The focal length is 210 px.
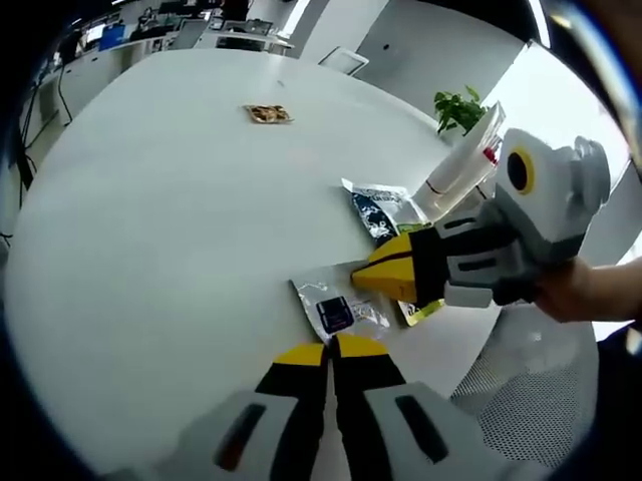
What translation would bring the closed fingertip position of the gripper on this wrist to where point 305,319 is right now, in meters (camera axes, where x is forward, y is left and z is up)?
(0.003, 0.010, 0.000)

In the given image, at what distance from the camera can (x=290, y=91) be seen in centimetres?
36.2

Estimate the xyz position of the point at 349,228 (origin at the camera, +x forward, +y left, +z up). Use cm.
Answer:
(18.9, -2.2, 0.9)

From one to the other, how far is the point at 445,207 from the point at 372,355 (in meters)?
0.274

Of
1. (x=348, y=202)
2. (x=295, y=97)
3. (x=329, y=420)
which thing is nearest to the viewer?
(x=329, y=420)

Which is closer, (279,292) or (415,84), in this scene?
(279,292)

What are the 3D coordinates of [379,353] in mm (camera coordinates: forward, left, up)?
(81, -24, -50)

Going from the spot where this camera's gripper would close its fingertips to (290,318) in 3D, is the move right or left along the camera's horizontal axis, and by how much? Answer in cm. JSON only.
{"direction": "left", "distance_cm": 1.9}

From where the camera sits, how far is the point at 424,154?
46.0cm

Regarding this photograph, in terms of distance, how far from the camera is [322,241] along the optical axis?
0.555 ft

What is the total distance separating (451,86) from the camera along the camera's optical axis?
5.656ft

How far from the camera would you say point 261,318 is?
11.6cm

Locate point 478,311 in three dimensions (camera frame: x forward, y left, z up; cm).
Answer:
(20.8, -19.9, -9.3)

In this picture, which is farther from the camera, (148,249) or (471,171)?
(471,171)

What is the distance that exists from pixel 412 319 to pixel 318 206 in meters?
0.129

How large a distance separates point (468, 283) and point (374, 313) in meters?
0.074

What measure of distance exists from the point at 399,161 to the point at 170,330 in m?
0.388

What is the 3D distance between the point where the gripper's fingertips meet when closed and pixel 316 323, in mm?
6

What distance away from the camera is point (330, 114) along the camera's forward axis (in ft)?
1.148

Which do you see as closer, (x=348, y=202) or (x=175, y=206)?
(x=175, y=206)

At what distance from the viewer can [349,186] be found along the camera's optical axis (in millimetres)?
220

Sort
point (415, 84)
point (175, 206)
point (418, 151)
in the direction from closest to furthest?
point (175, 206) → point (418, 151) → point (415, 84)

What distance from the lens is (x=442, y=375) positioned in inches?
5.41

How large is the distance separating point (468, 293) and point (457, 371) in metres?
0.117

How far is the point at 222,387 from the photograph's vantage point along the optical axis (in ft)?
0.273

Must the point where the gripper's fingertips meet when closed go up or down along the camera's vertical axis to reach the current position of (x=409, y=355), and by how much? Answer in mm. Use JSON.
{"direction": "down", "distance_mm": 41}

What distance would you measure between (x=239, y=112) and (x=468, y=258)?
1.011ft
